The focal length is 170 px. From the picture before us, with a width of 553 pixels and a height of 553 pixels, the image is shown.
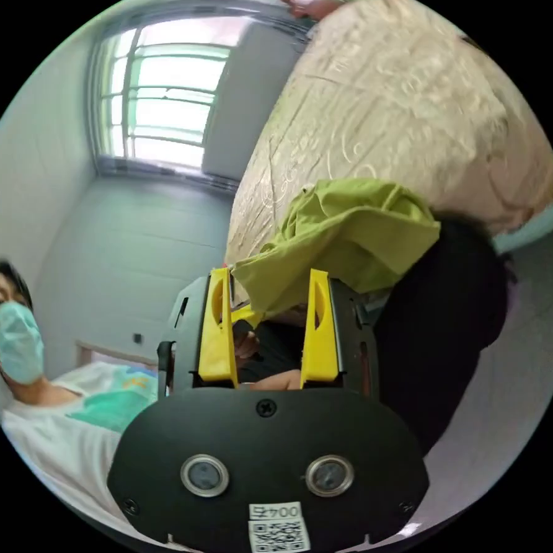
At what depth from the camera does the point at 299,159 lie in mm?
582

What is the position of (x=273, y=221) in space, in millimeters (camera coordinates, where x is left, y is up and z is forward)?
(12, 241, 730)

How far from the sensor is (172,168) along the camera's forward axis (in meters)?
2.262

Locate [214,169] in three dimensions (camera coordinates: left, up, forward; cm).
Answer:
(103.0, 180.1, 248.7)

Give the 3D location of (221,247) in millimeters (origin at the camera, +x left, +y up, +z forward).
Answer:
(848, 452, 2541)

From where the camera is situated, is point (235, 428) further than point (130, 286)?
No

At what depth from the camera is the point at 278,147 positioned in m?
0.842

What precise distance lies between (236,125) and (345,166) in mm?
2333

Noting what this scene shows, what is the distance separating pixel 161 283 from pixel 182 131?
7.586 feet

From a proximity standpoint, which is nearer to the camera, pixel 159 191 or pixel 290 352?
pixel 290 352

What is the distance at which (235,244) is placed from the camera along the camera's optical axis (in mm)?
1467

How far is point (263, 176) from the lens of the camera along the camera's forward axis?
1023 millimetres

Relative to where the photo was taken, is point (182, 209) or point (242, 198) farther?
point (182, 209)

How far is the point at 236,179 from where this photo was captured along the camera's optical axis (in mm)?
2728

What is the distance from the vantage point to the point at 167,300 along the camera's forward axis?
1930 millimetres

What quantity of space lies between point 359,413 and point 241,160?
3016mm

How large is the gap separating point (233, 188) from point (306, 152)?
8.835 feet

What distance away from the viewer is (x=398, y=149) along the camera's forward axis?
8.20 inches

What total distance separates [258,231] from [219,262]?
67.04 inches

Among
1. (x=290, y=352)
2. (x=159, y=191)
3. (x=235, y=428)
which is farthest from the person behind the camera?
(x=159, y=191)

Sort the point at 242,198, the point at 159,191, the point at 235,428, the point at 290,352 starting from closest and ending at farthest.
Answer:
the point at 235,428 → the point at 290,352 → the point at 242,198 → the point at 159,191

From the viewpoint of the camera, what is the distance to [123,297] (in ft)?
5.432

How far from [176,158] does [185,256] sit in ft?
6.018
